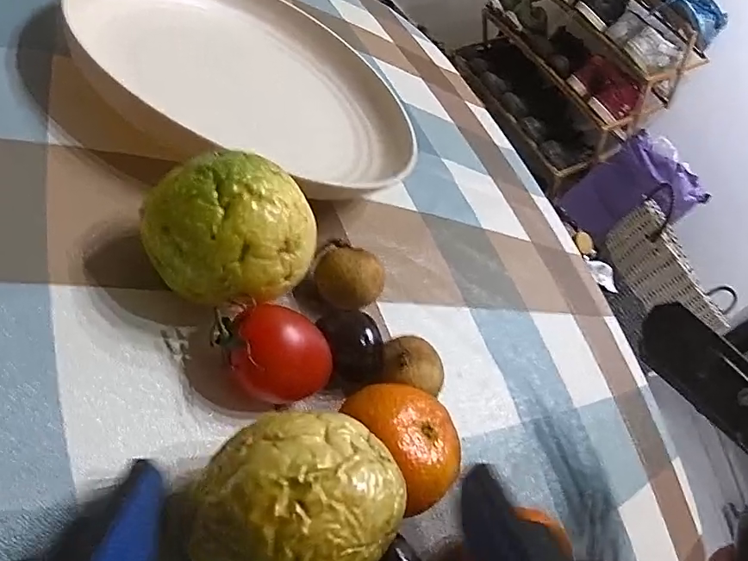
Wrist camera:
For a two-finger grasp, how wide is the green guava at column 226, row 223 in centimetres? Roughly is fine.
Answer: 5
For my depth test, please say which of the plate and the green guava at column 226, row 223 is the farther object.
Answer: plate
